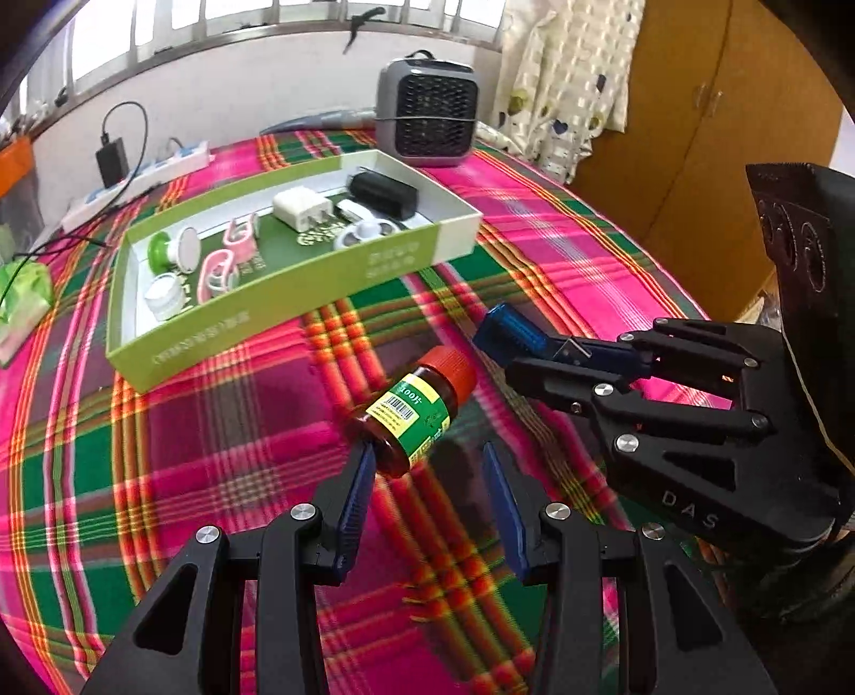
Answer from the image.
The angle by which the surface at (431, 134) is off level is 84 deg.
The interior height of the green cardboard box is 3 centimetres.
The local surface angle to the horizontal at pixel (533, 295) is 0 deg.
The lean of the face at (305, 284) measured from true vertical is 2 deg.
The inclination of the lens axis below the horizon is 51 deg.
